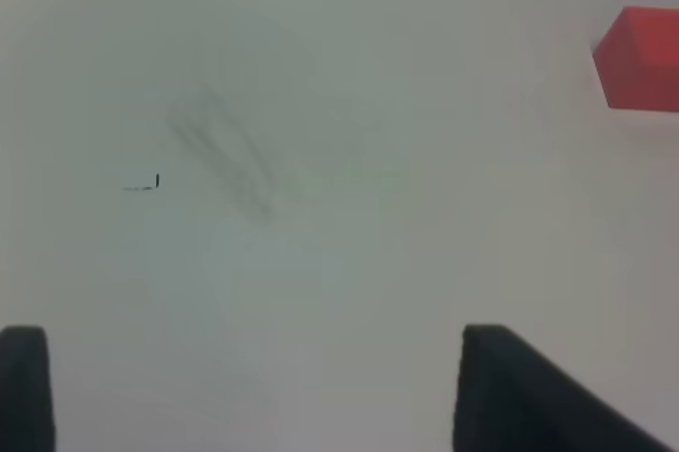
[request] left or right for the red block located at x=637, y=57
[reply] Right.
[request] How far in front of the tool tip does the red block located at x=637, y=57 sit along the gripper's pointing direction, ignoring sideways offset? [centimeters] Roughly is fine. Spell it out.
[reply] Thirty-four centimetres.
